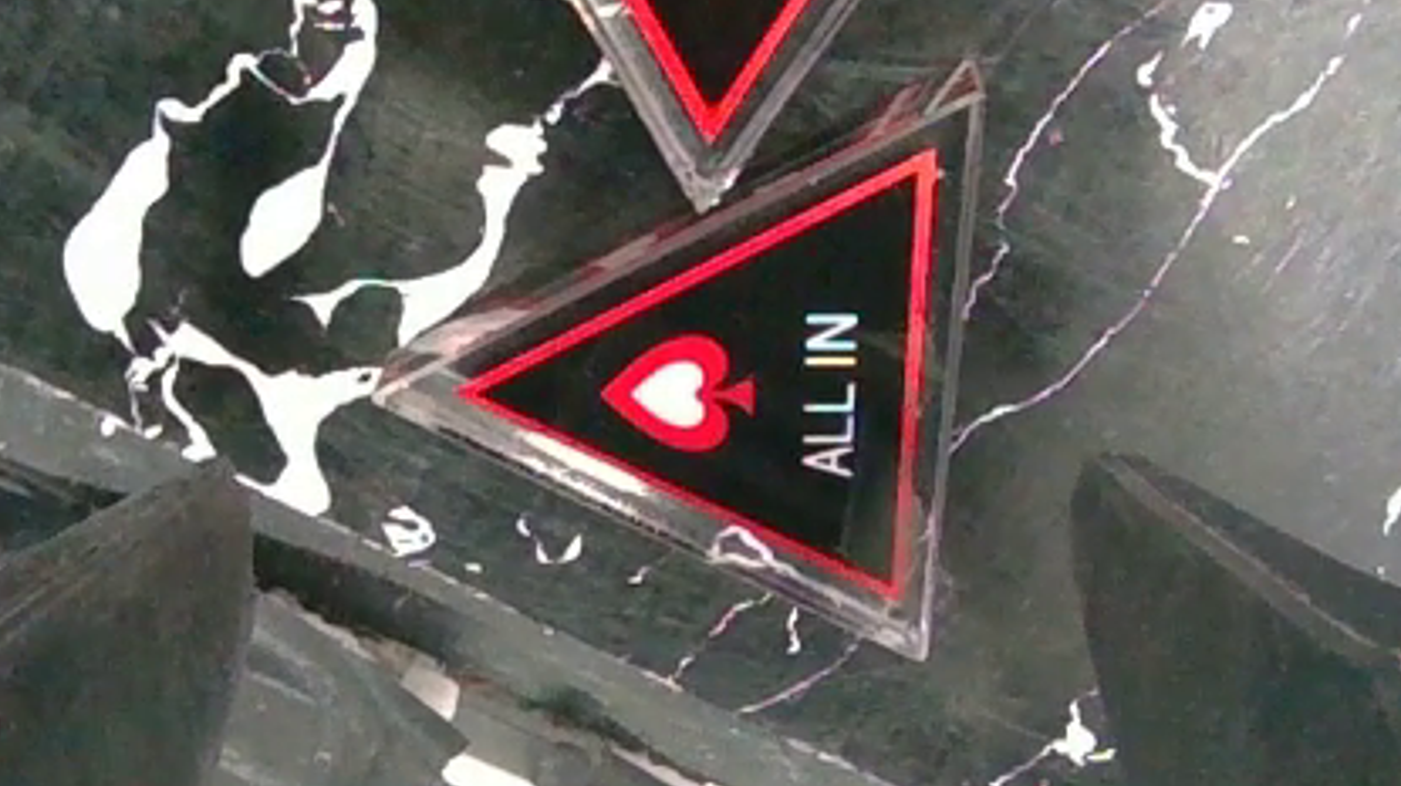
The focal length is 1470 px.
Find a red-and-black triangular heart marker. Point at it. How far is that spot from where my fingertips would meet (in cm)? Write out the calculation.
Where the fingertips would meet: pixel (665, 486), depth: about 14.9 cm
Red-and-black triangular heart marker: pixel (707, 382), depth: about 15.7 cm
Ahead = object depth - fingertip depth = 15.7 - 14.9 = 0.8 cm
Right of the fingertips: about 0.4 cm
Down from the fingertips: about -1.0 cm
Straight-line distance = sqrt(ahead^2 + right^2 + down^2) = sqrt(0.8^2 + 0.4^2 + (-1.0)^2) = 1.3 cm
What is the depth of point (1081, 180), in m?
0.151
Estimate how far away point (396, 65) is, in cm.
14.8
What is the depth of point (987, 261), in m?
0.156
